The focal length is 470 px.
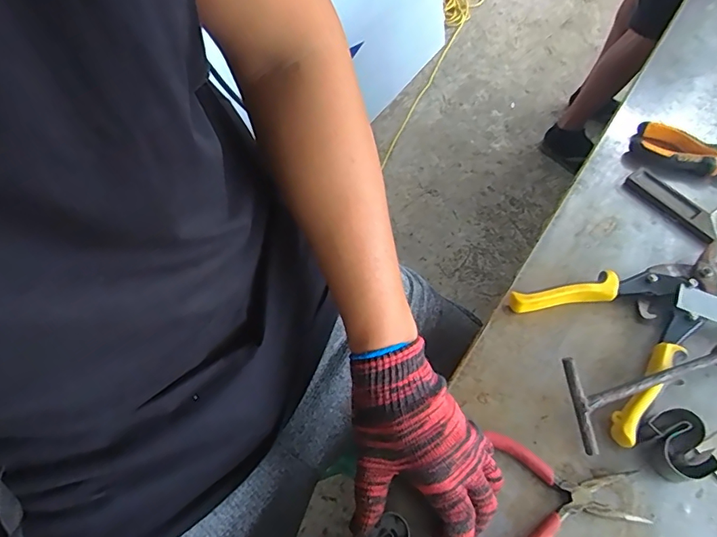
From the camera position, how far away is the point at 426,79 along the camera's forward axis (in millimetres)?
1772

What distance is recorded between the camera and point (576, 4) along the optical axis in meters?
1.959

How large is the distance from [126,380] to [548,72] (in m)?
1.876

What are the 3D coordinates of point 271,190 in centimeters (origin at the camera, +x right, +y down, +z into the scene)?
(-7.5, -6.7, 40.7)

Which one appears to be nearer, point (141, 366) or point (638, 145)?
point (141, 366)

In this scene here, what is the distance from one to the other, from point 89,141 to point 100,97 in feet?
0.062

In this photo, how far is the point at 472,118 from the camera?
166.8cm

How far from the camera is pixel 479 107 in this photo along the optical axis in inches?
66.28

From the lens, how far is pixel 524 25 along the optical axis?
1.912 m

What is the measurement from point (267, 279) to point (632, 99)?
0.554 m

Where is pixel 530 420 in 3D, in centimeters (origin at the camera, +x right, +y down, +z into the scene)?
(15.3, 13.5, 41.8)

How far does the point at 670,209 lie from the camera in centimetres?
52.2

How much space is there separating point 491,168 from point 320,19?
1345 mm

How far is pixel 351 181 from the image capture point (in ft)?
1.113

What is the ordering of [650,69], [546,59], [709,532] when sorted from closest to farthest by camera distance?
[709,532] → [650,69] → [546,59]

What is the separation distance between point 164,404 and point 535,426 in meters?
0.308

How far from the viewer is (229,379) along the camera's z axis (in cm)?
35.8

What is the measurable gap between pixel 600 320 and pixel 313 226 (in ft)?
0.999

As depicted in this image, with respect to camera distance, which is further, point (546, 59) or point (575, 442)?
point (546, 59)

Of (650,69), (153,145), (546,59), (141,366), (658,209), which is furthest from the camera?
(546,59)

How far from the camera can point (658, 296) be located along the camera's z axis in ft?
1.496

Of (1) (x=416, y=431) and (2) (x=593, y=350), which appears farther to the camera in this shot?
(2) (x=593, y=350)

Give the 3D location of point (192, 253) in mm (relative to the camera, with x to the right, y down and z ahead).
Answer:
(-99, -9, 286)
